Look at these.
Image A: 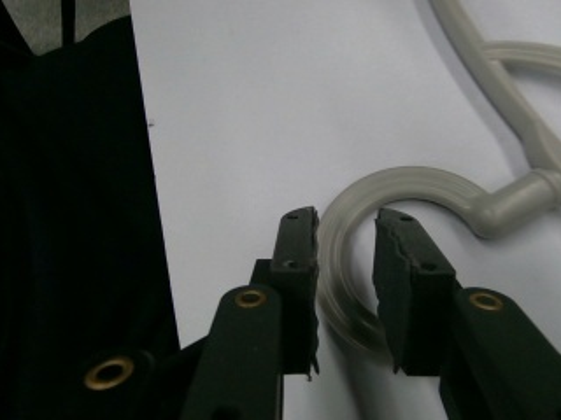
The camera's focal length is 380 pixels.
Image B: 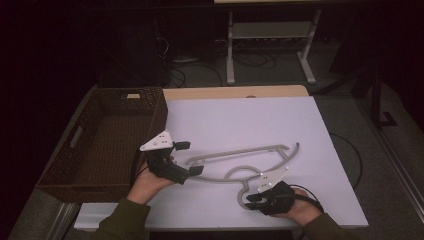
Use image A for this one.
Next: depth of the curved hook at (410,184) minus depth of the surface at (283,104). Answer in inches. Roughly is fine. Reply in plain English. My estimate is -2 in.
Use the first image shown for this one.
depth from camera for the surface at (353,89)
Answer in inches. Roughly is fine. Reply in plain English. 6 in or so.
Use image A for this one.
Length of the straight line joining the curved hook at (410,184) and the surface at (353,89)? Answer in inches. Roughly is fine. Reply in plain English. About 2 in.
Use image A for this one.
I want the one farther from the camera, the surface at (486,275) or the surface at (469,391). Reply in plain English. That's the surface at (486,275).
